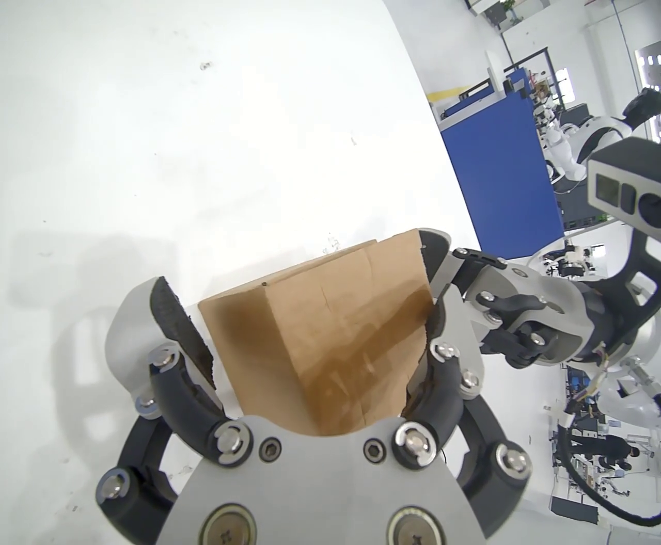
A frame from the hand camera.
> Give me the range from the camera to the carton at (x=356, y=330).
4.2 inches
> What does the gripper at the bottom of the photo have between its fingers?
It has a brown cardboard box between its fingers.
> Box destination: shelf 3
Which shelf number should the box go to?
The box should go to shelf 3.
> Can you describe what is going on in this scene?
A robot gripper is positioned over a white surface with a brown cardboard box between its fingers. Another robot arm with a gripper is visible on the right. Behind it is a workspace with a blue panel and assorted equipment.
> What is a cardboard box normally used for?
It is normally used for packing, storing or shipping things.
